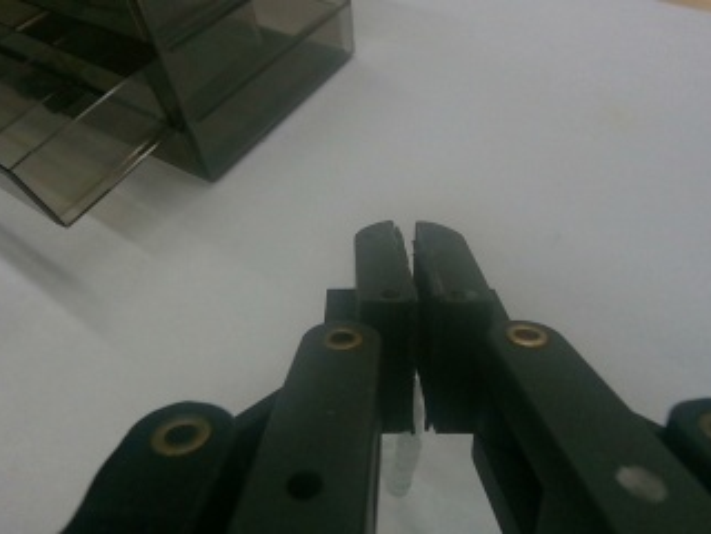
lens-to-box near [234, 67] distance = 22.7 cm
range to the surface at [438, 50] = 30.7 cm
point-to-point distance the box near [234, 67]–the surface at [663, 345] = 21.8 cm
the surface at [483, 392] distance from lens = 7.9 cm
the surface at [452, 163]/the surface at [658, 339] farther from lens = the surface at [452, 163]
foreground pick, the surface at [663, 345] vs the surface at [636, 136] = the surface at [663, 345]
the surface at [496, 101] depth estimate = 27.2 cm
